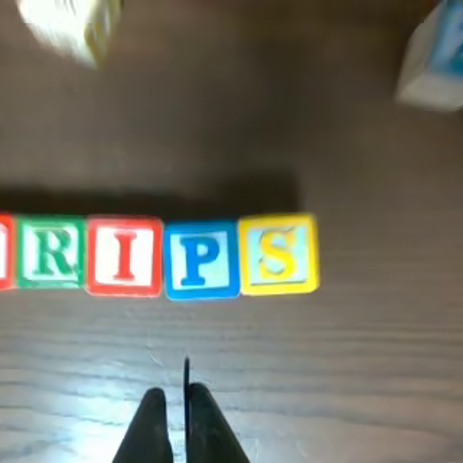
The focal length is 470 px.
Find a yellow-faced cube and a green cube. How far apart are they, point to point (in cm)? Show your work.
Yellow-faced cube: pixel (72, 23), depth ≈ 18.7 cm
Green cube: pixel (49, 235), depth ≈ 18.9 cm
Gap in the image plane ≈ 8.6 cm
Depth gap = 18.9 − 18.7 = 0.2 cm
Total distance = √(gap in the image plane² + depth gap²) = √(8.6² + 0.2²) = 8.6 cm
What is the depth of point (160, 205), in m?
0.216
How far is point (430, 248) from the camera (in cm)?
20.7
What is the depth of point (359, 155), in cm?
20.9
